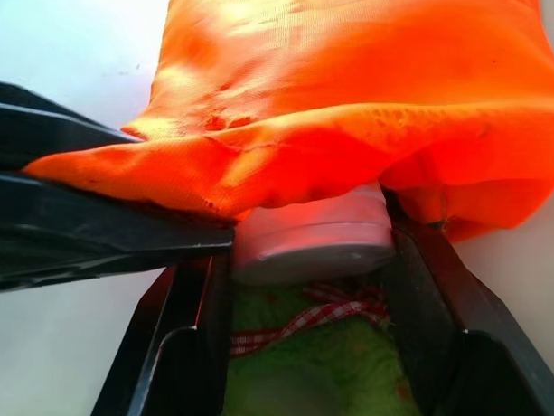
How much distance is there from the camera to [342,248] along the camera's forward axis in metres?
0.070

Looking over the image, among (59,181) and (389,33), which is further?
(389,33)

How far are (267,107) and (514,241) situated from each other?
0.225 feet

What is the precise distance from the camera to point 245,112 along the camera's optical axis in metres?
0.070

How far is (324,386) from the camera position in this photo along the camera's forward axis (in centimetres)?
7.9

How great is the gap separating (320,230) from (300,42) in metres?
0.040

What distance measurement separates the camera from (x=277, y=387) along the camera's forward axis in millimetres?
80

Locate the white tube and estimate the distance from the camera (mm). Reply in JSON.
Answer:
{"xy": [312, 232], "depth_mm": 69}

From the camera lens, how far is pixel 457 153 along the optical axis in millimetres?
61

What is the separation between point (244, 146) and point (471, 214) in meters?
0.052

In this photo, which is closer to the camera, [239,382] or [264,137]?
[264,137]

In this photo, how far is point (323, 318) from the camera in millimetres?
85

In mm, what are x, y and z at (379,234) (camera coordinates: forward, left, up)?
(72, -20, -5)

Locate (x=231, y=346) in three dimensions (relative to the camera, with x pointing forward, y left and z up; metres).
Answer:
(0.084, 0.011, -0.033)

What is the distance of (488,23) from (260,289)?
7.9 cm

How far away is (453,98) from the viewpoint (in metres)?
0.067

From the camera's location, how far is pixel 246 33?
84 millimetres
